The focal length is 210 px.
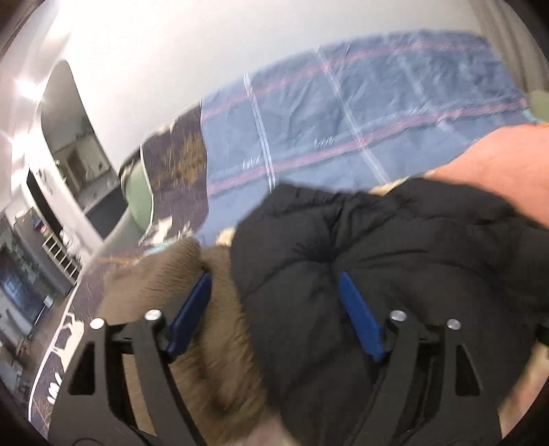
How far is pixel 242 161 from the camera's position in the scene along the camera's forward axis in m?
0.691

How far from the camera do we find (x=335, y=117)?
621 mm

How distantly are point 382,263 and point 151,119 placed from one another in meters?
1.256

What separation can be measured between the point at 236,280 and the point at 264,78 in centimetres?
77.9

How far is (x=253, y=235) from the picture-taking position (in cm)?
18.9

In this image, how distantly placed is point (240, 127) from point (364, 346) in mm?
762

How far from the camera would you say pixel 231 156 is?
70.9 cm

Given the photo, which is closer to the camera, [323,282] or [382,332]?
[382,332]

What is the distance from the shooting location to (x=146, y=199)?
938 millimetres

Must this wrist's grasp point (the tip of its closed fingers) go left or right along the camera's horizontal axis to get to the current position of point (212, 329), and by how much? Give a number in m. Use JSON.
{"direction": "left", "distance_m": 0.049}

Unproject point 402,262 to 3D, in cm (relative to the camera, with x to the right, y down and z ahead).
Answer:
(8.4, 2.9, 11.8)

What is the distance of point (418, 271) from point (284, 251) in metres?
0.095

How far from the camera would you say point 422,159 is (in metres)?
0.463

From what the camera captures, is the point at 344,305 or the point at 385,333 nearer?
the point at 385,333

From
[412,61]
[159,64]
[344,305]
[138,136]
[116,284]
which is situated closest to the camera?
[344,305]

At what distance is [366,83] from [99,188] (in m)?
3.509

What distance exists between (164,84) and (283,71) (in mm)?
647

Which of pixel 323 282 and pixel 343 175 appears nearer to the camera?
pixel 323 282

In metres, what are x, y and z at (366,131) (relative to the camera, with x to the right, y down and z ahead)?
(0.290, -0.274, 0.588)

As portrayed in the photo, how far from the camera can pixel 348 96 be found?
601 millimetres

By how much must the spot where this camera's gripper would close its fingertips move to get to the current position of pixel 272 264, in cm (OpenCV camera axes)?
(-0.2, -0.1, 1.8)

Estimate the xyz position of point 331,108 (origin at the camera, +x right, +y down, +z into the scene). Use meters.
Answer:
(0.189, -0.363, 0.622)

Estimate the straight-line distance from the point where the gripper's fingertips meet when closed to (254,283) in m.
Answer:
0.023

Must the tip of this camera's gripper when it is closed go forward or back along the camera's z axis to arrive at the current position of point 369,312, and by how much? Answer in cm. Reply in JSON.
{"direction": "back", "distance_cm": 5.7}

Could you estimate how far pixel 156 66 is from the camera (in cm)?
77.6

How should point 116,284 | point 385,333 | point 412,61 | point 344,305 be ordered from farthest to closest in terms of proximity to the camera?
point 412,61, point 116,284, point 344,305, point 385,333

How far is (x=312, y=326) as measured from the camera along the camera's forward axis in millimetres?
99
